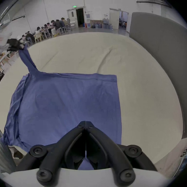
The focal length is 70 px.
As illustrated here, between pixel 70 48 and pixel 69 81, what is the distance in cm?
38.1

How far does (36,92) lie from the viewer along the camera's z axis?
0.248 meters

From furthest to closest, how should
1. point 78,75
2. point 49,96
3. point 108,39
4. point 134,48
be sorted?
point 108,39
point 134,48
point 78,75
point 49,96

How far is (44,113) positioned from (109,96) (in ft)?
0.820

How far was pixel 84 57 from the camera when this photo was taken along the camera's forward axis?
1.233 feet

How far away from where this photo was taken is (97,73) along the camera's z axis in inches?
11.99

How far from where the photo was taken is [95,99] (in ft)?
0.790

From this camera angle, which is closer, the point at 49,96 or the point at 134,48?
the point at 49,96

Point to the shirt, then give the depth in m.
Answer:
(64, 104), 0.228 m

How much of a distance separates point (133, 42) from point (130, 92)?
2.868 feet

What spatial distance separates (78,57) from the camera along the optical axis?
14.83 inches

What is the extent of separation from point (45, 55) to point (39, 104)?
488mm

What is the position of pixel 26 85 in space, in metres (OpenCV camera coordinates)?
(-0.378, -0.049, 0.267)

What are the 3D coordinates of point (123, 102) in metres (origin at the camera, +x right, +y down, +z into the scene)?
(0.108, 0.031, 0.236)

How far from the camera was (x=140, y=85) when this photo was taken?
0.916ft

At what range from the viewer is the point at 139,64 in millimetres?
366

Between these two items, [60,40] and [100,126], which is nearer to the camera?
[100,126]

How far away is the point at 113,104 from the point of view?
232 millimetres
